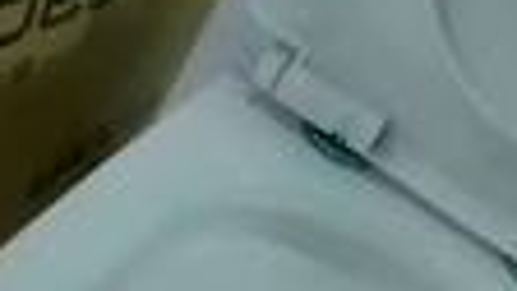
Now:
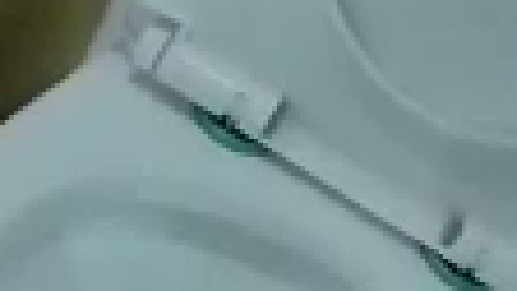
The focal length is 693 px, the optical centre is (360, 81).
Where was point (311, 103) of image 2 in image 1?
[414, 125]
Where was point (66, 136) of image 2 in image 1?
[198, 147]
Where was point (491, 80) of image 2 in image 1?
out of view
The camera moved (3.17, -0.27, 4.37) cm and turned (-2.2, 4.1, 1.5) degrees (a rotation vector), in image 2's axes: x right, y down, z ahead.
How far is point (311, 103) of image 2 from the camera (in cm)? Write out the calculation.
Match in image 1: (414, 125)
Lens distortion: small
With the camera's turn undone = (414, 125) rotated by (2.2, -4.1, -1.5) degrees = (365, 97)
Parallax in x = 365 - 311 = 54 px
Pixels from centre = 365 - 360 = 5 px
Depth = (focal length * move right - pixels from centre * move ahead) / parallax = (693 * 3.17 - 5 * 4.37) / 54 = (2196.81 - 21.85) / 54 = 2174.96 / 54 = 40.3 cm
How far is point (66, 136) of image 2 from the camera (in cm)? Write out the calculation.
Match in image 1: (198, 147)
Lens distortion: too large to triangulate
Estimated depth: about 34.5 cm
